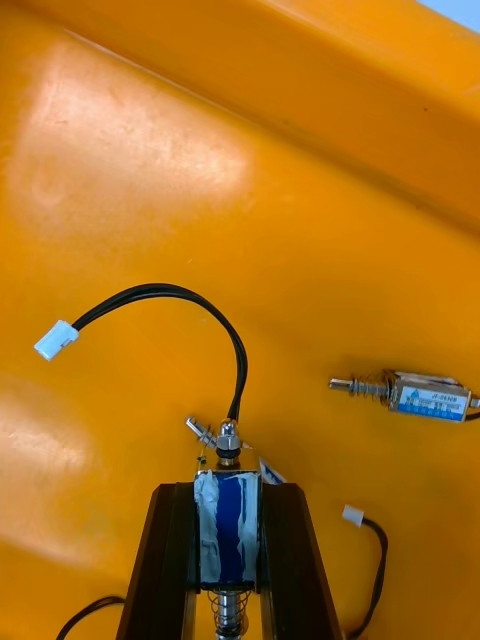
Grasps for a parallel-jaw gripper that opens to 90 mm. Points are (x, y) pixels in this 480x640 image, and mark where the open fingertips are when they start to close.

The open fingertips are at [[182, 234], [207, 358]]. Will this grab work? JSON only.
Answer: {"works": false, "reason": "misses"}

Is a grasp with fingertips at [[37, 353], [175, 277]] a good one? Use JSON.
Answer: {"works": true}

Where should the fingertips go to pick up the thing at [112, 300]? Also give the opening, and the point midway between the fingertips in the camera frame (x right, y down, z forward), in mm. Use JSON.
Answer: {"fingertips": [[94, 271], [128, 336]], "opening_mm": 28, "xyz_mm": [-46, -2, 152]}

